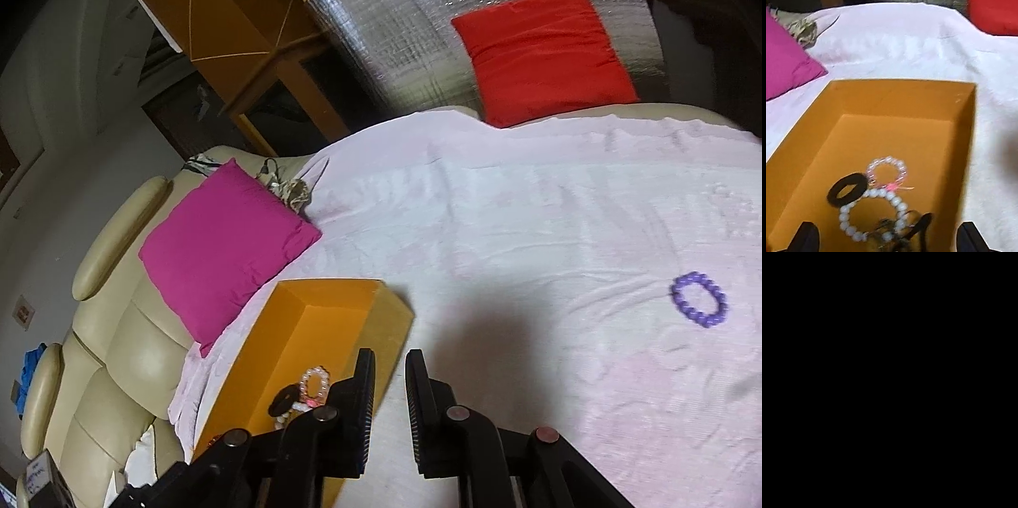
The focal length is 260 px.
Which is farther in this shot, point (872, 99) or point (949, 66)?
point (949, 66)

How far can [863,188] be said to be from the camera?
26.7 cm

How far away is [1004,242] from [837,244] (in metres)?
0.16

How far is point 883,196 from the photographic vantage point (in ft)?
0.85

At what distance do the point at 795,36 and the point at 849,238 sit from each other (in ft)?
1.79

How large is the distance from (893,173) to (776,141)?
211 millimetres

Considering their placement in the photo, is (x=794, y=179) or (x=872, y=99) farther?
(x=872, y=99)

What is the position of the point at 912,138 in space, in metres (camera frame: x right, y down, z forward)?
(0.026, 0.016, 0.329)

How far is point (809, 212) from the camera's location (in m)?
0.27

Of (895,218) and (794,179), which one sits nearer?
(895,218)

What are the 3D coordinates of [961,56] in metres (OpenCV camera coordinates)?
(0.143, -0.148, 0.518)

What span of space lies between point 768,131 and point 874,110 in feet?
0.63

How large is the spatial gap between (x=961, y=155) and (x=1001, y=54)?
1.119ft

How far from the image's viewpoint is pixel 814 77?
56.4 centimetres

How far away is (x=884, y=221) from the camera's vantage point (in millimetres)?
235

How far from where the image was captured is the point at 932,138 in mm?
323

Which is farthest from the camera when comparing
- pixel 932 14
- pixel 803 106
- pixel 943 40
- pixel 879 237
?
pixel 932 14

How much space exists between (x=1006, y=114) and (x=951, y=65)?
0.19m

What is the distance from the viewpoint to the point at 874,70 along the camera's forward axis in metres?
0.55

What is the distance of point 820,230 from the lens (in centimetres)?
24.3

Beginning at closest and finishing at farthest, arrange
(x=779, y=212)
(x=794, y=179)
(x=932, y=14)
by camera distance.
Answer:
1. (x=779, y=212)
2. (x=794, y=179)
3. (x=932, y=14)

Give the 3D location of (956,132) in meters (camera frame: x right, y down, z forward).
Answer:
(0.081, 0.008, 0.324)

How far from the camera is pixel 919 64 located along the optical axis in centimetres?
53.4
